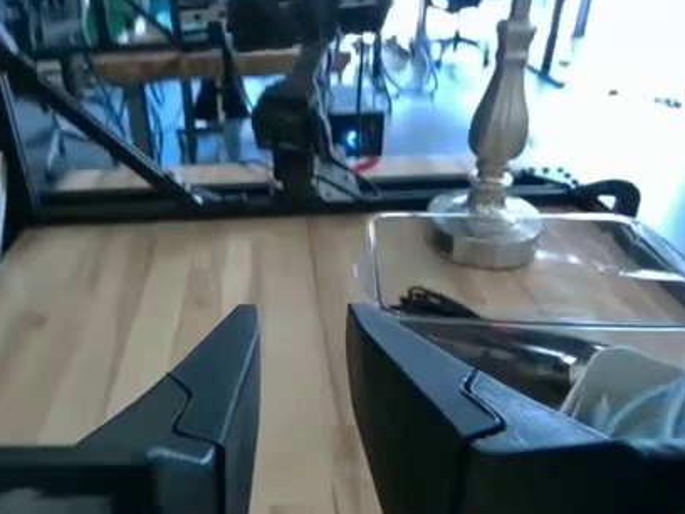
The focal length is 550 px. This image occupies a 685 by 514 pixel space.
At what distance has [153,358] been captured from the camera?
1.579ft

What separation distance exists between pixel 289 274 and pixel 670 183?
9.209 feet

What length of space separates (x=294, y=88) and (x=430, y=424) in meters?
0.617

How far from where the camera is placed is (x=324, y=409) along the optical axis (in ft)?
1.453

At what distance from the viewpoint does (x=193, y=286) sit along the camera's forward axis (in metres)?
0.579

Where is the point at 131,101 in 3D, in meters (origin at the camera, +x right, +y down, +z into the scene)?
(-0.670, -0.496, 1.661)

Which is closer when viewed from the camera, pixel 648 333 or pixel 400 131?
pixel 648 333

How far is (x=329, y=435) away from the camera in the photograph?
0.420 metres

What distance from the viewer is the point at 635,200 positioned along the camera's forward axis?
2.424ft

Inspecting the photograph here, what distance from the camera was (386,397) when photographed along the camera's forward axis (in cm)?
9.1

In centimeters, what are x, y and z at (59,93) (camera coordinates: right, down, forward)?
(-33.3, -19.3, 60.1)

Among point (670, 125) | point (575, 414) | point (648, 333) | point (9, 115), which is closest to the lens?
point (575, 414)

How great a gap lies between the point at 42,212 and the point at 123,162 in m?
0.141

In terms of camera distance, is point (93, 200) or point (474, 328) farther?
point (93, 200)

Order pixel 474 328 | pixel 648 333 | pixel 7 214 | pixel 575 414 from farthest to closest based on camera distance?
1. pixel 7 214
2. pixel 648 333
3. pixel 474 328
4. pixel 575 414

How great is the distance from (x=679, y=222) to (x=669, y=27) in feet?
7.254

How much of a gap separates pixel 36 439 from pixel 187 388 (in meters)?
0.413

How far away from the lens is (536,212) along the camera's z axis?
67.7 cm

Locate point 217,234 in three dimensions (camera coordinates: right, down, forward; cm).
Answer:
(-15.8, -2.9, 67.7)

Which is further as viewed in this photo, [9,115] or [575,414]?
[9,115]

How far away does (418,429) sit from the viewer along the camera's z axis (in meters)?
0.079

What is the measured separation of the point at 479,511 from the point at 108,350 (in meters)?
0.486

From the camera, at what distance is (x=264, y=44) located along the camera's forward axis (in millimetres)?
426
